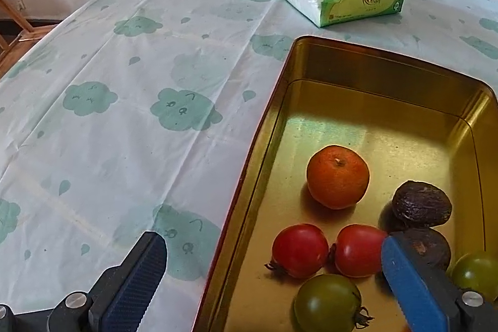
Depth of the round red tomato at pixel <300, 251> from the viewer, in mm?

The depth is 161 mm.

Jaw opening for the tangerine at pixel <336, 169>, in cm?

About 4.0 cm.

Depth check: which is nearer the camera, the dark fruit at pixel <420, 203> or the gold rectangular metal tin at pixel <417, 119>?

The dark fruit, by the look of it.

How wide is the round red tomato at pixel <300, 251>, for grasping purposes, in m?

Maybe 0.031 m.

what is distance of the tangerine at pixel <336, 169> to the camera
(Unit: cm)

I'd estimate 18.3 cm.

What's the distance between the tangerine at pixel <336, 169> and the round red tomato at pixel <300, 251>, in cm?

Around 5.4 cm.

